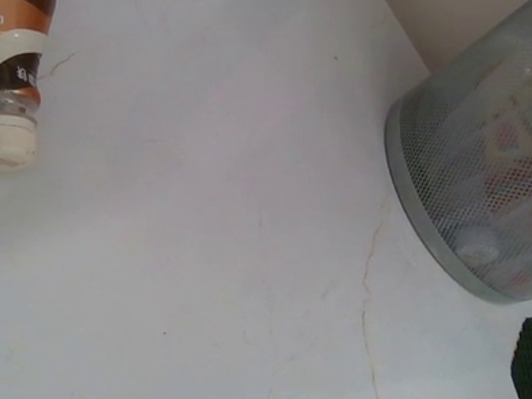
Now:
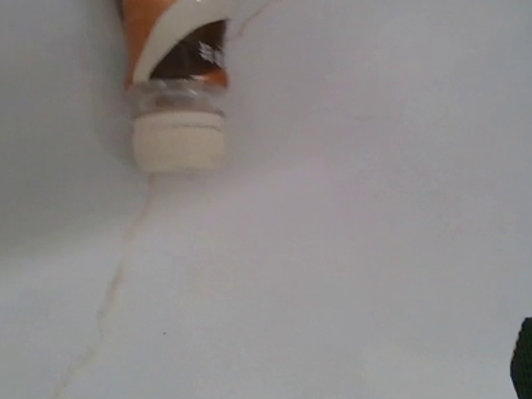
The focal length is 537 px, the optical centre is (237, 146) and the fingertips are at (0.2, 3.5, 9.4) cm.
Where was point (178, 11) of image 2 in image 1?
[0, 42]
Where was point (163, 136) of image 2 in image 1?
out of view
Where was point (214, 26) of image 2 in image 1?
[29, 56]
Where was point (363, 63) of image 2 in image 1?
[151, 101]
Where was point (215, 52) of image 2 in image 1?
[29, 75]
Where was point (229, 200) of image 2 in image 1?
[40, 194]
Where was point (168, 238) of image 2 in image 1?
out of view
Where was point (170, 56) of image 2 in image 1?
out of view
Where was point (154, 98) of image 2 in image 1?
out of view
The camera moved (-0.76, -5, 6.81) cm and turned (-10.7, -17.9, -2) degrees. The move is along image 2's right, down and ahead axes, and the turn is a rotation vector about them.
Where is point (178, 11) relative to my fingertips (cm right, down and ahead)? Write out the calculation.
Match in image 1: (0, 42)
Lens distortion: small
With the camera's turn undone = (0, 42) rotated by (10.7, 17.9, 2) degrees = (180, -60)
Disparity in y = -60 - 11 = -71 px
Pixels from centre = -60 - 146 = -206 px
Depth = (focal length * move down - pixels from centre * move ahead) / disparity = (537 * (-5) - (-206) * 6.81) / (-71) = (-2685 - (-1402.86)) / (-71) = -1282.14 / (-71) = 18.1 cm
Right of the camera = (x - centre x) * depth / focal length = (178 - 237) * 18.1 / 537 = -2.0 cm
Down from the camera = (y - centre y) * depth / focal length = (11 - 146) * 18.1 / 537 = -4.6 cm
Offset = (right, down, depth) - fingertips = (-2.0, -4.6, 18.1) - (0.2, 3.5, 9.4) = (-2.2, -8.1, 8.7) cm
Between the fingers? no
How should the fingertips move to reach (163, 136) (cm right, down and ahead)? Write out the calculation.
Match in image 1: out of view, so can't triangulate
Estimated depth: about 17.9 cm
Right of the camera = (x - centre x) * depth / focal length = (163 - 237) * 17.9 / 537 = -2.5 cm
Down from the camera = (y - centre y) * depth / focal length = (136 - 146) * 17.9 / 537 = -0.3 cm
Offset = (right, down, depth) - fingertips = (-2.5, -0.3, 17.9) - (0.2, 3.5, 9.4) = (-2.7, -3.8, 8.5) cm
Between the fingers? no
